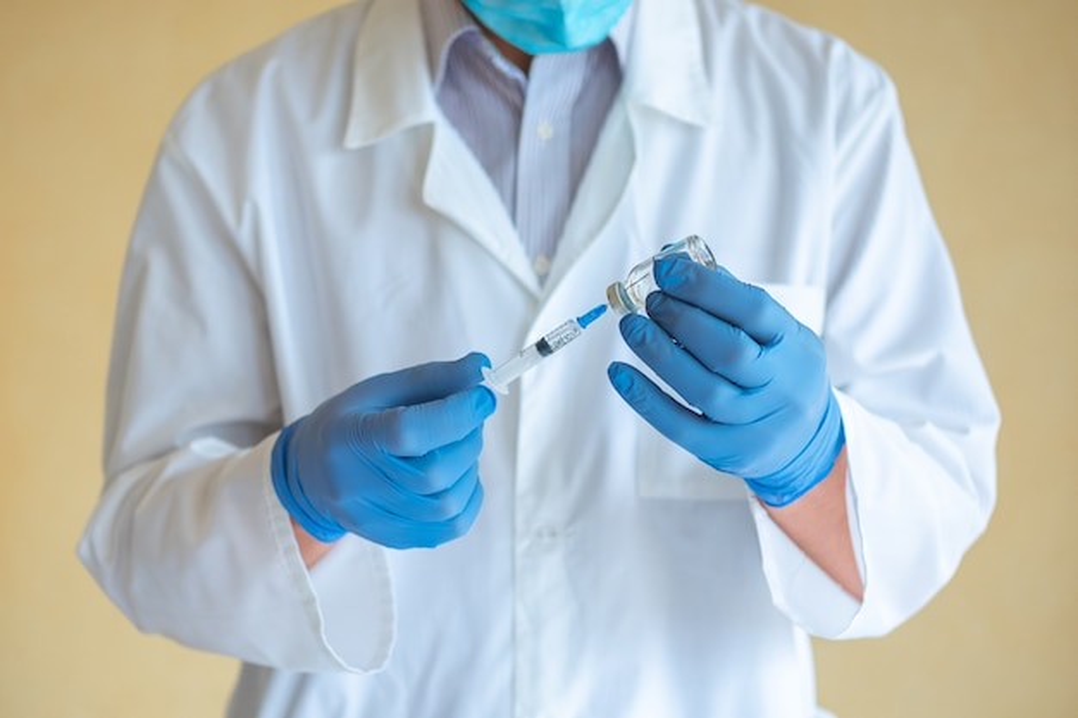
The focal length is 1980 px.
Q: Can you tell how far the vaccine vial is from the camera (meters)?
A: Maybe 1.15m.
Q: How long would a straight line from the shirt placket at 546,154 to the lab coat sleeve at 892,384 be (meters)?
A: That's roughly 0.27m.
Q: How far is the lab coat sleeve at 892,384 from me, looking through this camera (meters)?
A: Depth: 1.31m.
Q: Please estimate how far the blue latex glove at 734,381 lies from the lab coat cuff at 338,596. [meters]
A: About 0.31m apart.
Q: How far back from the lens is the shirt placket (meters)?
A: Its depth is about 1.31m.
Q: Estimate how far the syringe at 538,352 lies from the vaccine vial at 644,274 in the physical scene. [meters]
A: Around 0.08m.
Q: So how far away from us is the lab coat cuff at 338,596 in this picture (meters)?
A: 1.27m from the camera.
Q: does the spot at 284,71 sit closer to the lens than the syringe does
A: no
